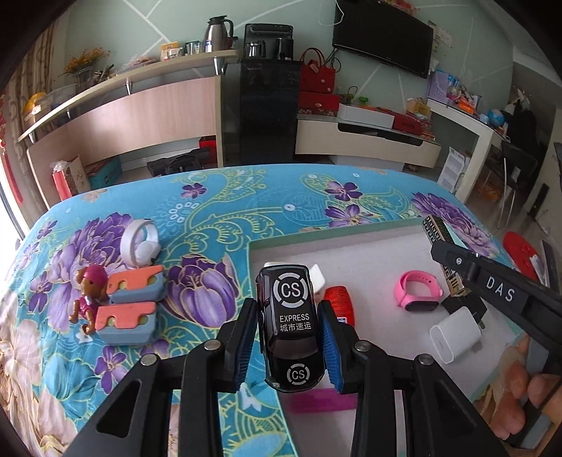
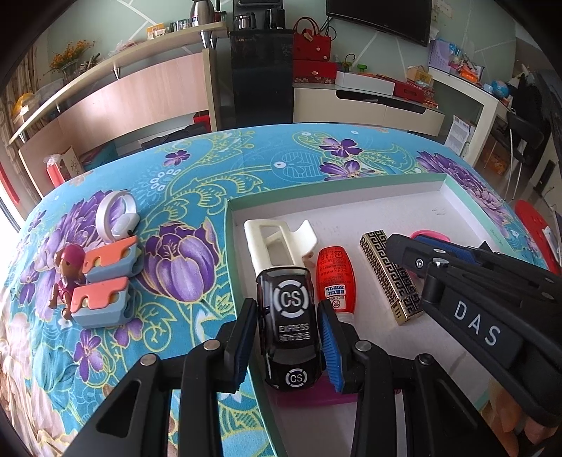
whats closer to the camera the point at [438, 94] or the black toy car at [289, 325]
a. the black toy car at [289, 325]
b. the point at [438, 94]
a
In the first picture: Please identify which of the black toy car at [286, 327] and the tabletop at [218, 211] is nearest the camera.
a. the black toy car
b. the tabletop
a
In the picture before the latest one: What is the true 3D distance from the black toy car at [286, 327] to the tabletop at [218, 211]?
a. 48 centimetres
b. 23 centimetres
b
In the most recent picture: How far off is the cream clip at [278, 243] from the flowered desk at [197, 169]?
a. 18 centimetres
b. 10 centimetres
a
